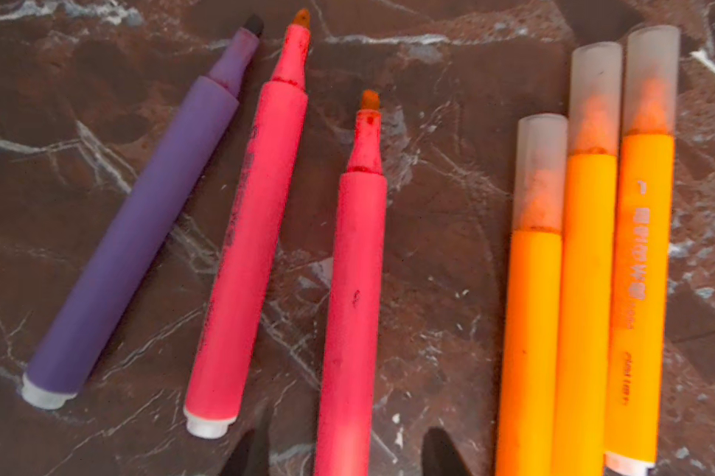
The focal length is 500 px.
Question: With the gripper camera fixed, should the gripped orange marker pen near column 596, row 63 be shifted right or left to centre it horizontally?
Answer: left

Question: In the photo, does the purple pen near column 120, row 262 lie right or left of the cap near column 537, row 213?
Answer: left

Question: The direction from the gripped orange marker pen near column 596, row 63 to the cap near column 537, row 213 in the image: down or up?
Answer: down

Question: quick one: in the image, would the gripped orange marker pen near column 596, row 63 go down or up to get to the purple pen near column 120, row 262?
Answer: down

